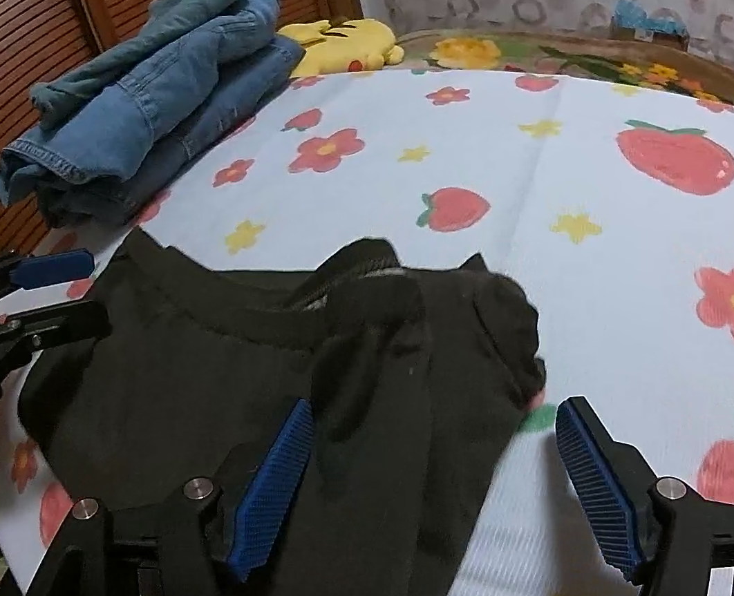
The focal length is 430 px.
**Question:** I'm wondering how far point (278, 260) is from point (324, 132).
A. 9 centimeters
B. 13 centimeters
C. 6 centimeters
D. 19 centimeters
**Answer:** B. 13 centimeters

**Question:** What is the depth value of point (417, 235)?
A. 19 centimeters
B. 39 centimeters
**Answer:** A. 19 centimeters

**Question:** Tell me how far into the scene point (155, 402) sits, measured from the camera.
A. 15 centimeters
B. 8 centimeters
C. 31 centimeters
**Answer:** A. 15 centimeters

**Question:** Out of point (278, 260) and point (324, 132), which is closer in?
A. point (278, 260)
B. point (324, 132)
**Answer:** A. point (278, 260)

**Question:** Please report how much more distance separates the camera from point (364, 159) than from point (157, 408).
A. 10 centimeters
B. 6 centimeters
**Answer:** A. 10 centimeters

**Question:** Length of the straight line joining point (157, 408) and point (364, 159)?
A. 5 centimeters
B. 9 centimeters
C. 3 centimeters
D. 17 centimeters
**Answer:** D. 17 centimeters

